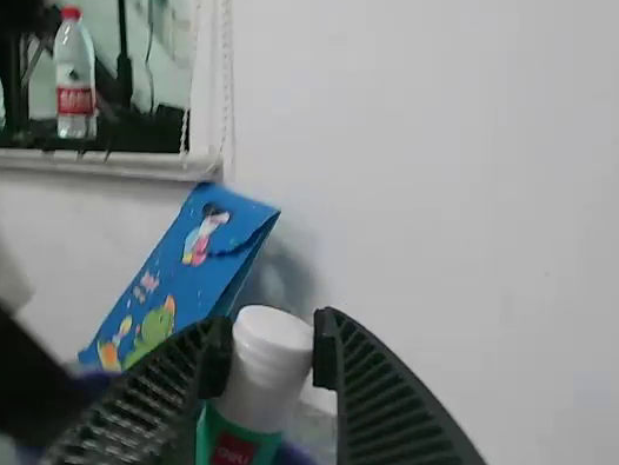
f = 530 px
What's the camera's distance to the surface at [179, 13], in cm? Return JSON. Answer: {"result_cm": 82.9}
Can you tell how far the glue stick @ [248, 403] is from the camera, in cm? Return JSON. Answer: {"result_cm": 11.9}
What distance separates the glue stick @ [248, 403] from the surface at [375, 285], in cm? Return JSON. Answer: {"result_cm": 42.0}
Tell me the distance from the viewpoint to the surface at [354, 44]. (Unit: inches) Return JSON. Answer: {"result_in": 21.2}
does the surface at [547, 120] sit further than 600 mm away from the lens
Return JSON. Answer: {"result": false}
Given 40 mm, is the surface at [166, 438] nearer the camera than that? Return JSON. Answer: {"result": false}
